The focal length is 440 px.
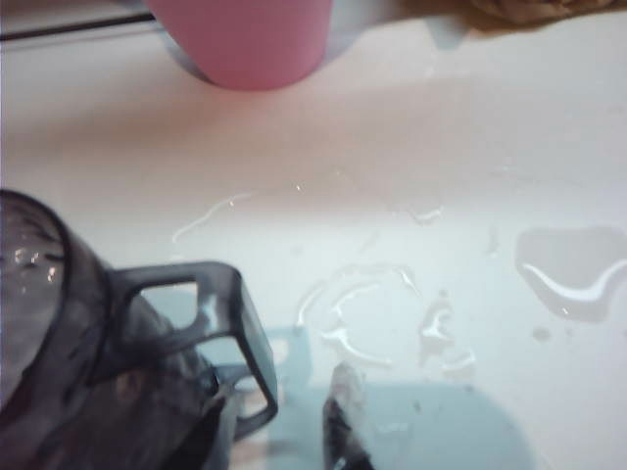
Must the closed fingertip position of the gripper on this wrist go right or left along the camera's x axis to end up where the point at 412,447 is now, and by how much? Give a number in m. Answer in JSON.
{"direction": "right", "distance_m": 0.040}

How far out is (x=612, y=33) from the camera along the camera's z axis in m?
0.248

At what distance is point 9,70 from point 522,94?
0.374 m

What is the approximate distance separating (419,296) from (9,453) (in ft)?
0.457

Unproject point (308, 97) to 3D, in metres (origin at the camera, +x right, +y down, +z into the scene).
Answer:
(-0.007, -0.080, 0.263)

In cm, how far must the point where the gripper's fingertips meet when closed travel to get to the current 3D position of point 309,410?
7.2

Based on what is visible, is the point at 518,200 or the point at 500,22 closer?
the point at 518,200

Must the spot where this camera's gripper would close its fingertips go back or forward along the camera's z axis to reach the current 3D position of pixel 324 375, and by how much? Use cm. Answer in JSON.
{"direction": "forward", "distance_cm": 7.2}

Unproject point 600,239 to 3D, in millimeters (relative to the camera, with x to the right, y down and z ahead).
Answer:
(112, 2, 179)

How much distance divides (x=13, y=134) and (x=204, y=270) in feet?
0.901

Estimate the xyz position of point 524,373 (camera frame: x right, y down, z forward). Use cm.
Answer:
(7.1, 4.9, 15.6)

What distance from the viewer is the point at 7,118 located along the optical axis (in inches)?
12.16

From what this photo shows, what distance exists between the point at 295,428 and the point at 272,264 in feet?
0.230

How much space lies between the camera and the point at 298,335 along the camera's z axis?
0.179 meters

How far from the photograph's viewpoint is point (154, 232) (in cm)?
22.4

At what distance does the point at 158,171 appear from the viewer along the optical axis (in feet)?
0.818

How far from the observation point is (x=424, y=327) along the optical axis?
0.171 metres

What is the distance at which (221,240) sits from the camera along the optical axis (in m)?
0.213

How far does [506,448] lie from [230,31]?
0.731 feet

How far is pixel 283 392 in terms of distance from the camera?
16.7 cm

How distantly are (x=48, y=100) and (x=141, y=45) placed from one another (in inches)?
3.01

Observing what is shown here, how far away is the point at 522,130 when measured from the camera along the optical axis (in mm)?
219

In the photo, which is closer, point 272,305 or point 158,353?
point 158,353

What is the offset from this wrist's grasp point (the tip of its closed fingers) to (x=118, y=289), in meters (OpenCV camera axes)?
(-0.036, -0.025, 0.004)

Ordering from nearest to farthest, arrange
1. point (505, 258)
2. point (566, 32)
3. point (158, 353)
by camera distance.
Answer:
1. point (158, 353)
2. point (505, 258)
3. point (566, 32)

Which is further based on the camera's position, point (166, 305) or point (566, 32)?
point (566, 32)

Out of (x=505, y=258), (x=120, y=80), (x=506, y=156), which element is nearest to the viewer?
(x=505, y=258)
